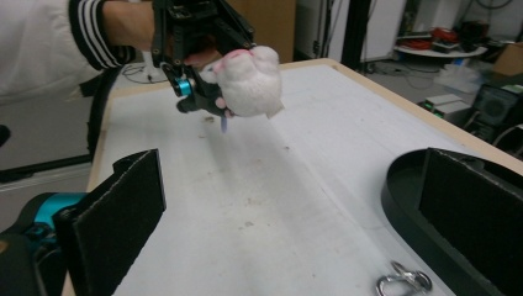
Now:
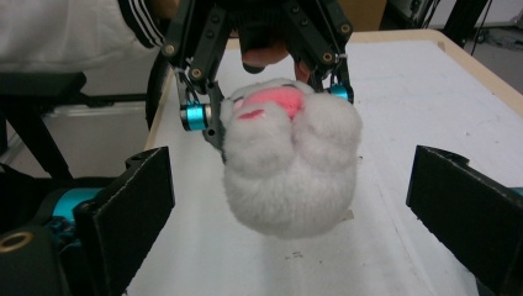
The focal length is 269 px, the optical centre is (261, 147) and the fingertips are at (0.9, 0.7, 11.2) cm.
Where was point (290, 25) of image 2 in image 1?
[220, 31]
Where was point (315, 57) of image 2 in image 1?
[239, 46]
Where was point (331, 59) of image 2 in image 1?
[248, 46]
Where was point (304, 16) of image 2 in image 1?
[227, 26]
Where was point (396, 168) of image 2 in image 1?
[315, 150]
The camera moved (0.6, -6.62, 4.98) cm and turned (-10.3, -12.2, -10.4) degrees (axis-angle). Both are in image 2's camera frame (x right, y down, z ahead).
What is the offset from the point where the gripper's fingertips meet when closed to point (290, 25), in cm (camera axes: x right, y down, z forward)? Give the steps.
Match in image 1: (220, 31)
Lens distortion: small
With the camera's turn undone = (220, 31) rotated by (10.3, 12.2, 10.4) degrees = (305, -32)
Parallax in y = -32 − 25 = -57 px
Pixels from centre = -32 − 147 = -179 px
Depth = (focal length × move down − pixels from centre × move ahead) / parallax = (269 × (-6.62) − (-179) × 4.98) / (-57) = (-1780.78 − (-891.42)) / (-57) = -889.36 / (-57) = 15.6 cm
Right of the camera = (x − centre x) × depth / focal length = (290 − 261) × 15.6 / 269 = 1.7 cm
Down from the camera = (y − centre y) × depth / focal length = (25 − 147) × 15.6 / 269 = -7.1 cm
From the fingertips = (right, down, depth) − fingertips = (1.7, -7.1, 15.6) − (0.9, 0.7, 11.2) = (0.8, -7.8, 4.4) cm
Between the fingers? no
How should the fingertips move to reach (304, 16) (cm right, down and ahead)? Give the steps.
Match in image 1: (227, 26)
Lens distortion: small
With the camera's turn undone = (227, 26) rotated by (10.3, 12.2, 10.4) degrees = (314, -38)
Parallax in y = -38 − 16 = -54 px
Pixels from centre = -38 − 147 = -185 px
Depth = (focal length × move down − pixels from centre × move ahead) / parallax = (269 × (-6.62) − (-185) × 4.98) / (-54) = (-1780.78 − (-921.3)) / (-54) = -859.48 / (-54) = 15.9 cm
Right of the camera = (x − centre x) × depth / focal length = (304 − 261) × 15.9 / 269 = 2.5 cm
Down from the camera = (y − centre y) × depth / focal length = (16 − 147) × 15.9 / 269 = -7.7 cm
From the fingertips = (right, down, depth) − fingertips = (2.5, -7.7, 15.9) − (0.9, 0.7, 11.2) = (1.6, -8.4, 4.7) cm
Between the fingers? no
